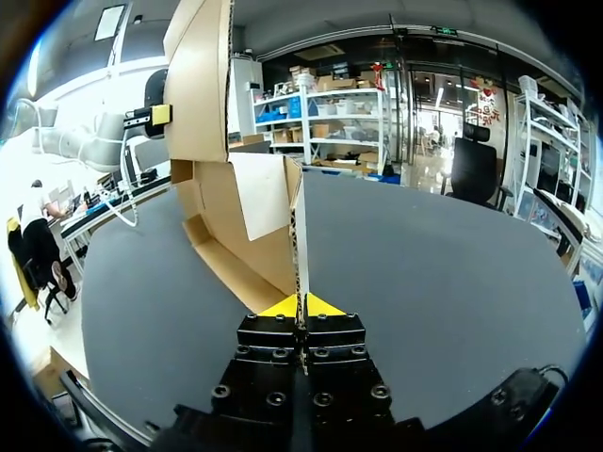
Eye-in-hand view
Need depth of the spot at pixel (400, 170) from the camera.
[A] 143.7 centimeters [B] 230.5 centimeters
B
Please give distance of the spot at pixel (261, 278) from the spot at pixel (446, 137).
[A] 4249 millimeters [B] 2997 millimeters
A
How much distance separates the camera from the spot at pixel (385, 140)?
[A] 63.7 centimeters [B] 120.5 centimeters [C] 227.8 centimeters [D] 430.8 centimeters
C
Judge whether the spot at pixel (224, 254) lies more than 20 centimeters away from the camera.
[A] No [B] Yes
B
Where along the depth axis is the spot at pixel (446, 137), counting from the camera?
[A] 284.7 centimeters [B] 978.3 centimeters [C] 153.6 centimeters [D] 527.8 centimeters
A
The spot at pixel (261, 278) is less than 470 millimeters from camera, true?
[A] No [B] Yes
B
